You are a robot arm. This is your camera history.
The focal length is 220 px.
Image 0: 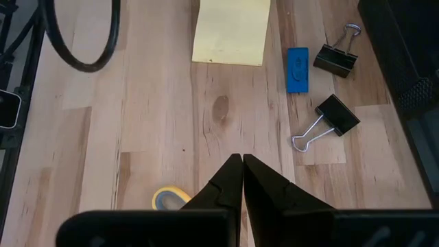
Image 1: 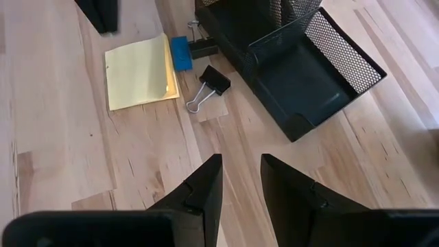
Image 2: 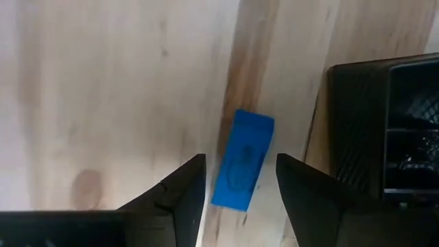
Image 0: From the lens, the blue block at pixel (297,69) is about 212 mm away.
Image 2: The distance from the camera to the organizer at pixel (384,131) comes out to 72 mm.
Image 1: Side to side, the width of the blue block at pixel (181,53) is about 21 mm.
